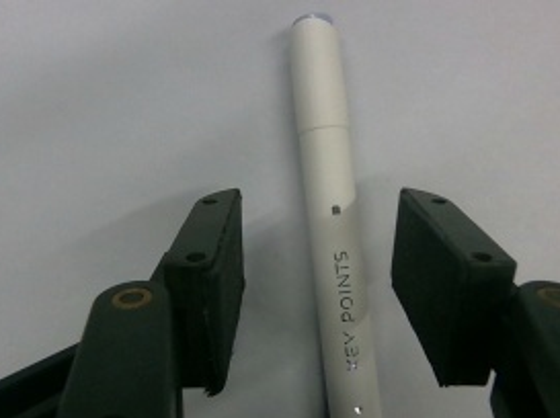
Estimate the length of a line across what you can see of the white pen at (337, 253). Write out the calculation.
True size ≈ 1.2 cm
Opposite edges: (313, 257), (360, 251)
Apparent size = sqrt((360 - 313)^2 + (257 - 251)^2) = 47 px
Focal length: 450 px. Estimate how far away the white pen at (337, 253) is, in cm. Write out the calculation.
Depth = focal length * true size / apparent size = 450 * 1.2 / 47 = 11.5 cm
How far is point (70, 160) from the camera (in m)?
0.12
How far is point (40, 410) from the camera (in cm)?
6.6
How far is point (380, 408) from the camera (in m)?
0.11
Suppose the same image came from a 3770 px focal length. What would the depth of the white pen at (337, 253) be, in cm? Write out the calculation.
Depth = focal length * true size / apparent size = 3770 * 1.2 / 47 = 96.3 cm
